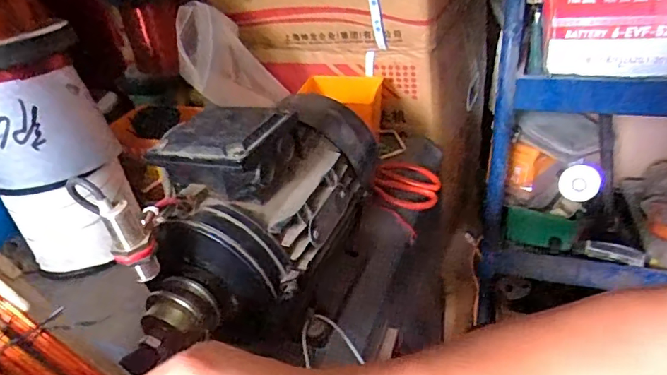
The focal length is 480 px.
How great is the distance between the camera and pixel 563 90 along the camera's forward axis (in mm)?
591

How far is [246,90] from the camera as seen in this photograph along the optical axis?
0.641m

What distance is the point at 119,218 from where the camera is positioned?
29.5cm

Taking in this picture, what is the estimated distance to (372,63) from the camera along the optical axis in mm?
665

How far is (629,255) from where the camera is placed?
66.8 centimetres

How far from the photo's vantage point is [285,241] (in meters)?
0.361

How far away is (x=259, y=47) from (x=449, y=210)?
0.410 m

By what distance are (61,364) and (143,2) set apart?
505 mm

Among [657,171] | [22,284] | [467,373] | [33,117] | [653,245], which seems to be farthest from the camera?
[657,171]

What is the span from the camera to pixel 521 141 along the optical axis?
756 millimetres

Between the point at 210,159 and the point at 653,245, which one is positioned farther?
the point at 653,245

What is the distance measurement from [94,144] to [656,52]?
597mm

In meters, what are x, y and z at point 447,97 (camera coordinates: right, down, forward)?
(0.167, -0.131, 0.704)

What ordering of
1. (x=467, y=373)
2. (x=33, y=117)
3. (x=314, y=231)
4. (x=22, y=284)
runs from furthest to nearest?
(x=33, y=117), (x=314, y=231), (x=22, y=284), (x=467, y=373)

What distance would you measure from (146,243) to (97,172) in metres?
0.240

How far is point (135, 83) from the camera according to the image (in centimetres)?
68.7

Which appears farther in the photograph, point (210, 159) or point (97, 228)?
point (97, 228)

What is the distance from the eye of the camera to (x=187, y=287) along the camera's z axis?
13.77 inches

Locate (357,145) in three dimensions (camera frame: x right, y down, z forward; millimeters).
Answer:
(24, -42, 482)

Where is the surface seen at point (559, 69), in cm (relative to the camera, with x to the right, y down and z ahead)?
(27.1, -14.1, 57.6)

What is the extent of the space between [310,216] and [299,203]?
1.4 cm

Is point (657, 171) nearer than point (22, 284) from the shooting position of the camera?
No

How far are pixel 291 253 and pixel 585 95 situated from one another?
1.422 ft
